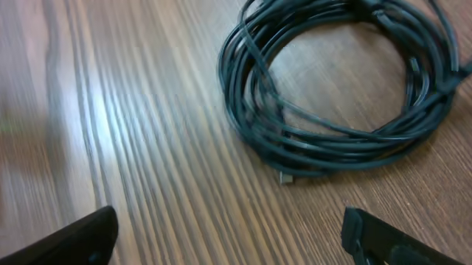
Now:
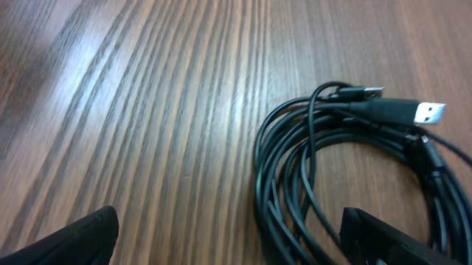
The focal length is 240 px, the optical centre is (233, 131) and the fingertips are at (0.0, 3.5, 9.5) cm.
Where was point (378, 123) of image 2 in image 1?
[308, 3]
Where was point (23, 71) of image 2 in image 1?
[44, 139]
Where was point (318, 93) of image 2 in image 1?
[246, 15]
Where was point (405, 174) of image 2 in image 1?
[362, 29]
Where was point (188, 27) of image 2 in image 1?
[125, 32]
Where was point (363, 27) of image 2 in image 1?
out of view
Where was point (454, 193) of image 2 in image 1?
[407, 15]
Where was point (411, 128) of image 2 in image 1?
out of view
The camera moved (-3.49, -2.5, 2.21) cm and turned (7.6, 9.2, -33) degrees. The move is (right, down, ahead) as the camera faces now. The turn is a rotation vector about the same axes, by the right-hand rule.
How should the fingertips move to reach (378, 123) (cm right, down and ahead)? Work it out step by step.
In image 1: (308, 3)
Lens distortion: small
Corrected for the turn = (308, 3) rotated by (-7.6, -9.2, 33) degrees = (310, 89)
Disparity in x = 310 - 378 = -68 px
Pixels from centre = 310 - 233 = 77 px
Depth = (focal length × move right - pixels from centre × move ahead) / disparity = (240 × (-3.49) - 77 × 2.21) / (-68) = (-837.6 - 170.17) / (-68) = -1007.77 / (-68) = 14.8 cm
Right of the camera = (x - centre x) × depth / focal length = (378 - 233) × 14.8 / 240 = 8.9 cm
Down from the camera = (y - centre y) × depth / focal length = (123 - 131) × 14.8 / 240 = -0.5 cm
From the fingertips = (right, down, depth) - fingertips = (8.9, -0.5, 14.8) - (0.0, 3.5, 9.5) = (8.9, -4.0, 5.3) cm
Between the fingers? no
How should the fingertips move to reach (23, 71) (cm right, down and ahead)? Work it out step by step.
In image 1: (44, 139)
Lens distortion: small
Corrected for the turn = (44, 139) rotated by (-7.6, -9.2, 33) degrees = (0, 42)
Disparity in y = 42 - 71 = -29 px
Pixels from centre = 42 - 131 = -89 px
Depth = (focal length × move down - pixels from centre × move ahead) / disparity = (240 × (-2.5) - (-89) × 2.21) / (-29) = (-600 - (-196.69)) / (-29) = -403.31 / (-29) = 13.9 cm
Right of the camera ≈ -12.4 cm
Down from the camera ≈ -3.6 cm
From the fingertips = (right, down, depth) - fingertips = (-12.4, -3.6, 13.9) - (0.0, 3.5, 9.5) = (-12.4, -7.1, 4.4) cm
Between the fingers? no
